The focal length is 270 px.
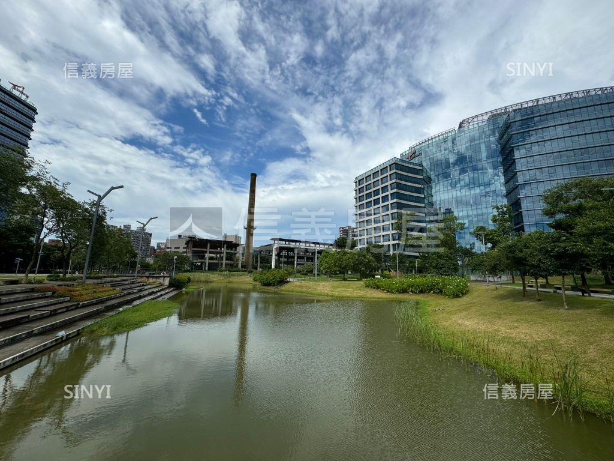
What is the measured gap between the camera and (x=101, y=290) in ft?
78.8

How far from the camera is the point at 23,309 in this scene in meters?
14.8

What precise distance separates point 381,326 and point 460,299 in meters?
15.2

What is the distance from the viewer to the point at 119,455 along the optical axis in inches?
220

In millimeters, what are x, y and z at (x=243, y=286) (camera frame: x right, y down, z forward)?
(-14180, 12567, 60031)

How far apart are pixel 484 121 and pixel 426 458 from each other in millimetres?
95907

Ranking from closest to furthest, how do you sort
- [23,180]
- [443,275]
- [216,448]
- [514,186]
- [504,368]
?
[216,448] → [504,368] → [23,180] → [443,275] → [514,186]

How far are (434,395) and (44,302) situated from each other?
72.3 feet

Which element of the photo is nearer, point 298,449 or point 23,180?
point 298,449

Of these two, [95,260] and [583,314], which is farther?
[95,260]

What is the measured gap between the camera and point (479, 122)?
3145 inches

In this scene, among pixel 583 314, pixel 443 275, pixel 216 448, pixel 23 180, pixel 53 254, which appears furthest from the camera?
pixel 53 254

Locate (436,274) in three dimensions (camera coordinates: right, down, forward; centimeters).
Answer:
(2156, 725, 4469)

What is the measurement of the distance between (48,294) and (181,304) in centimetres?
1140

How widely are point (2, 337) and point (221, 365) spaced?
9.03m

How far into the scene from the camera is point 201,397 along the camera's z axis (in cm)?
822

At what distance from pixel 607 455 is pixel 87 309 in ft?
83.5

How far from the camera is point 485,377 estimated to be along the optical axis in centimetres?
1037

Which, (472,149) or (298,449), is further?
(472,149)

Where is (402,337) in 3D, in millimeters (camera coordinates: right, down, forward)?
(5781, 6433, 16188)

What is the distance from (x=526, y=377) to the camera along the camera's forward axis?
9562 millimetres

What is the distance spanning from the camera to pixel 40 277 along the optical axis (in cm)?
4134

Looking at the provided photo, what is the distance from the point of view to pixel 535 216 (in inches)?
2498
